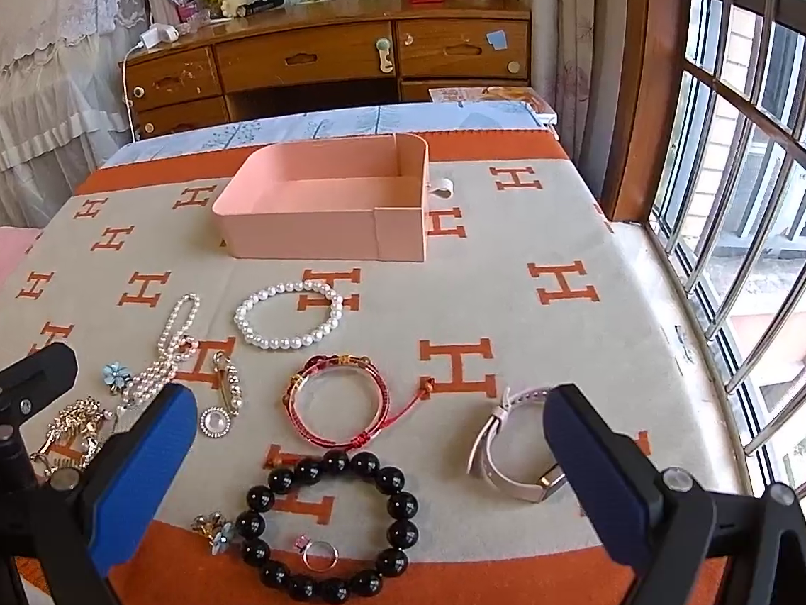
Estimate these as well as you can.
Input: Compared to 9 cm, is the pink tray wider?
Output: Yes
Input: closest to cam between the pink tray and the wooden dresser?
Output: The pink tray
